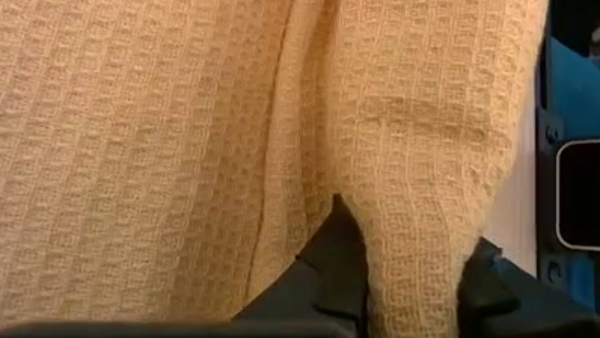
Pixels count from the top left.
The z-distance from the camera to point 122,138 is 0.096 m.
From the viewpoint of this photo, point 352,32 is 0.090 m away.
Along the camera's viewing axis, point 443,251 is 0.073 m out.
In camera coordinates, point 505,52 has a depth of 0.079 m.
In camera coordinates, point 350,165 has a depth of 0.085 m.
